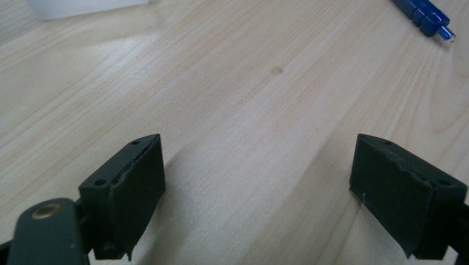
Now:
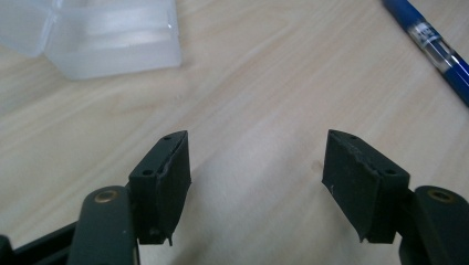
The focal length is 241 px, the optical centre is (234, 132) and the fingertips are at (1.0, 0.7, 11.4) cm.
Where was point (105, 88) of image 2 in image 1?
[78, 25]
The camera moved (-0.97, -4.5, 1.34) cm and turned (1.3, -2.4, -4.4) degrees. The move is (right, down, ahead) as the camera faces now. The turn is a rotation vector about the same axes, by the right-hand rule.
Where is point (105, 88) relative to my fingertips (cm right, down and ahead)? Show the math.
Match in image 1: (78, 25)
Lens distortion: small
Without the rotation = (78, 25) rotated by (-1.3, 2.4, 4.4) degrees = (101, 23)
Parallax in y = 23 - 88 = -65 px
Pixels from centre = 23 - 132 = -109 px
Depth = (focal length * move down - pixels from centre * move ahead) / parallax = (241 * (-4.5) - (-109) * 1.34) / (-65) = (-1084.5 - (-146.06)) / (-65) = -938.44 / (-65) = 14.4 cm
Right of the camera = (x - centre x) * depth / focal length = (105 - 234) * 14.4 / 241 = -7.7 cm
Down from the camera = (y - centre y) * depth / focal length = (88 - 132) * 14.4 / 241 = -2.6 cm
From the fingertips = (right, down, depth) - fingertips = (-7.7, -2.6, 14.4) - (1.0, 0.7, 11.4) = (-8.7, -3.3, 3.0) cm
Is that point where the fingertips would close? no
